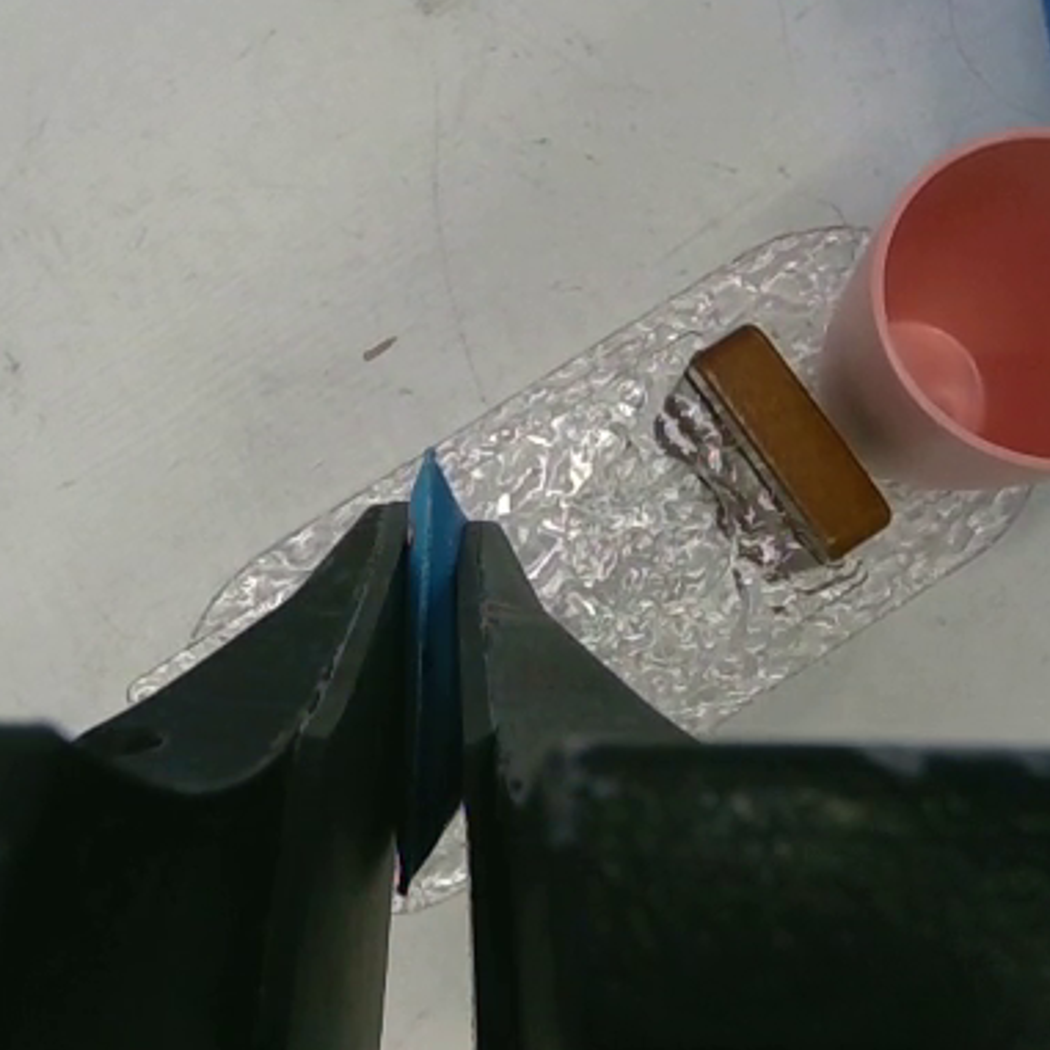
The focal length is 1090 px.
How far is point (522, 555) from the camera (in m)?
0.337
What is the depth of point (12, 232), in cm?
37.5
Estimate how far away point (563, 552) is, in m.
0.336
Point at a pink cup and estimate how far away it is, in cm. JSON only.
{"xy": [1037, 321], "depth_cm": 29.8}
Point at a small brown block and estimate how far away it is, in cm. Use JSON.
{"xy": [742, 376], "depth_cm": 26.3}
